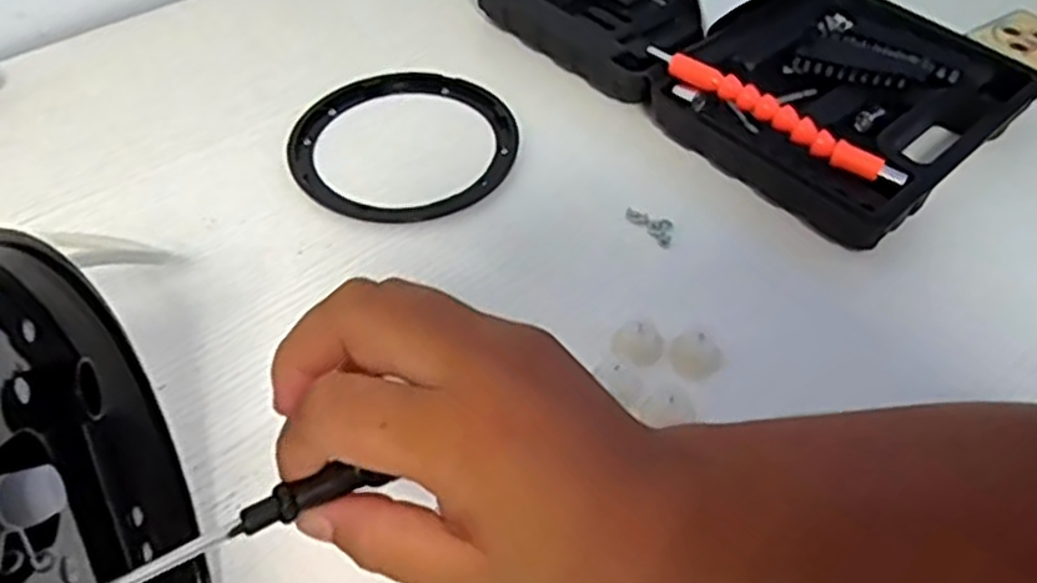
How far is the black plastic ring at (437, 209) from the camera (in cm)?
50.6
